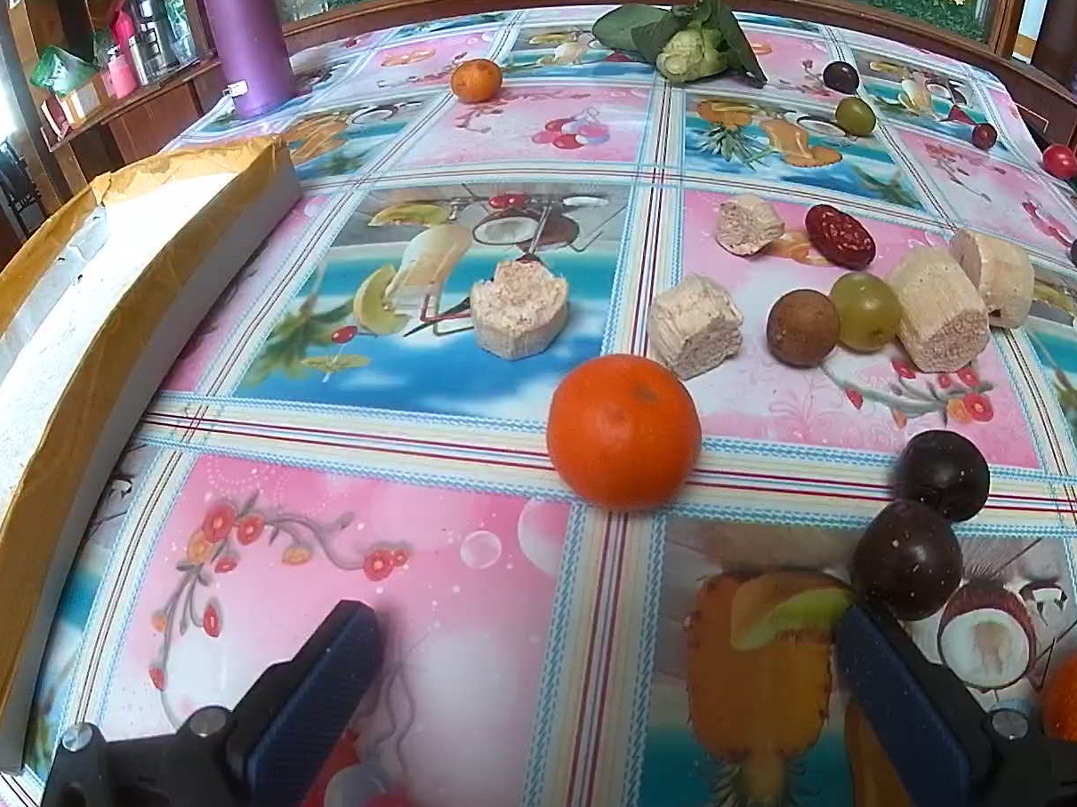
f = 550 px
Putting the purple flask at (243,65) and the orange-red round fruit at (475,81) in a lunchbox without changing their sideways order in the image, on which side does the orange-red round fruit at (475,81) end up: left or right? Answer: right
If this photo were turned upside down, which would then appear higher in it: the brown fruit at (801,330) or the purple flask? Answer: the brown fruit
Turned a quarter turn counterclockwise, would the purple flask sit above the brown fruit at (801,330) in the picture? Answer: no
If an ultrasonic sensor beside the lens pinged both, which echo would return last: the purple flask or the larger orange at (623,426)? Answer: the purple flask
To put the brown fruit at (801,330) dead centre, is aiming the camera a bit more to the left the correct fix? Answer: no
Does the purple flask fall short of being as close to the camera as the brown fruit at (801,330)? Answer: yes
